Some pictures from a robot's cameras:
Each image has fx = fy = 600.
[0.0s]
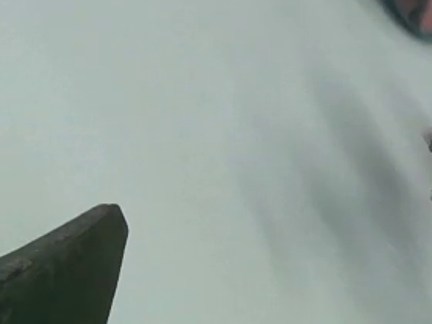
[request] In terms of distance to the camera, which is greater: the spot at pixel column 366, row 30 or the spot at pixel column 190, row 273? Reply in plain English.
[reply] The spot at pixel column 366, row 30 is further.
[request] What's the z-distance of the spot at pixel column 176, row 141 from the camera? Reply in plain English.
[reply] The camera is 442mm from the spot at pixel column 176, row 141.
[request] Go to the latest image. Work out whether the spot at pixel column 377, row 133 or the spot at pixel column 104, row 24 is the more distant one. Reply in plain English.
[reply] The spot at pixel column 377, row 133 is the farther one.
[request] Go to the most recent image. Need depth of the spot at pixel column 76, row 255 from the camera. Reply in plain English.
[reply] Its depth is about 125mm.
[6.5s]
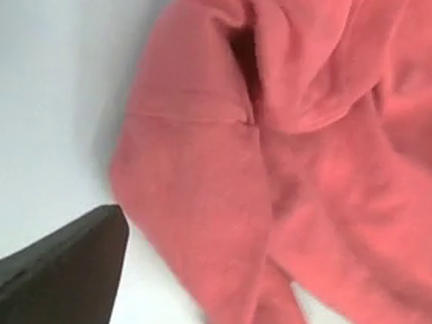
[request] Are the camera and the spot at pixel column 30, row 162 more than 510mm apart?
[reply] No.
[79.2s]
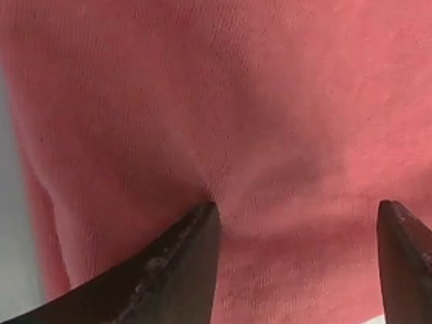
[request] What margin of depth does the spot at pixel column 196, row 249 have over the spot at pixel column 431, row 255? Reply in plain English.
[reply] The spot at pixel column 196, row 249 is 21mm farther back.
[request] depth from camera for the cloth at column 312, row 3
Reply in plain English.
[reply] The cloth at column 312, row 3 sits about 134mm away.
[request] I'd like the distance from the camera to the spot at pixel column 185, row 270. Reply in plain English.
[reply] 114mm or so.
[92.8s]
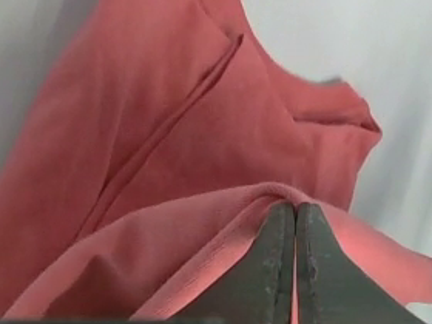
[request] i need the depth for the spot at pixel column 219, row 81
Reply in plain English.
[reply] The spot at pixel column 219, row 81 sits about 298mm away.
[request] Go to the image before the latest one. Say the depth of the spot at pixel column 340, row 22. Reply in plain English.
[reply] The spot at pixel column 340, row 22 sits about 140mm away.
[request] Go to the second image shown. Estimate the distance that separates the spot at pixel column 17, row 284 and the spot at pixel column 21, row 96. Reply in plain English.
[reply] ~153mm
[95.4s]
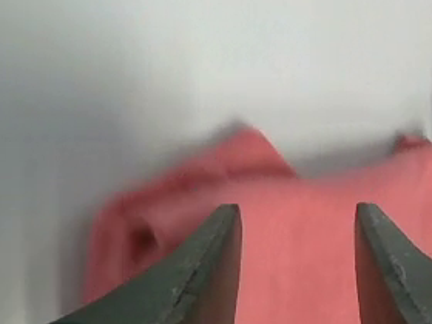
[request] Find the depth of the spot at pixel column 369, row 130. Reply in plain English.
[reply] I'd estimate 278mm.
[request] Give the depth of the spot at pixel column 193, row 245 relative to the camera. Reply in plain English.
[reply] About 115mm.
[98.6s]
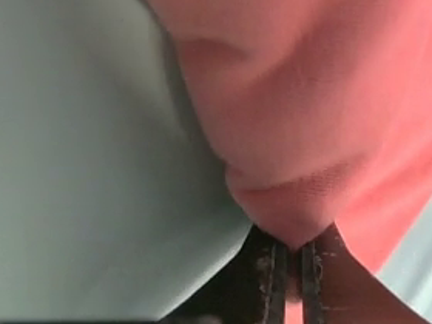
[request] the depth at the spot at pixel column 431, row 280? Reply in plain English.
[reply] It's 340mm away.
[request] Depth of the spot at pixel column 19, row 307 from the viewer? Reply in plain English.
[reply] Roughly 102mm from the viewpoint.
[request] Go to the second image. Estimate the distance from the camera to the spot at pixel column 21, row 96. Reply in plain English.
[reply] 240mm, roughly.
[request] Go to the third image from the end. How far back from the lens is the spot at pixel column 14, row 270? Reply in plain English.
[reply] I'd say 239mm.
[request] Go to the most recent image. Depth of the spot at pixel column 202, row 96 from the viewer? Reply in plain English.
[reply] 107mm.
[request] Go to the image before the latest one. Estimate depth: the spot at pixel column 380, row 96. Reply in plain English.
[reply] Close to 284mm.
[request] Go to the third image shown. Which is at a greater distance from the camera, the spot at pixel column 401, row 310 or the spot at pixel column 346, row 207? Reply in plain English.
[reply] My answer is the spot at pixel column 346, row 207.
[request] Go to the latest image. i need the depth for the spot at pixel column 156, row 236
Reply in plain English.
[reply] Around 121mm.
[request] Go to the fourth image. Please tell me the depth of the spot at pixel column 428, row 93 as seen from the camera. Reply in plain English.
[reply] Its depth is about 501mm.
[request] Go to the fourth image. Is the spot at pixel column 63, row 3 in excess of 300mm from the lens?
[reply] No.
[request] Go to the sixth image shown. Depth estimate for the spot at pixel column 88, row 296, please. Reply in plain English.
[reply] 113mm or so.
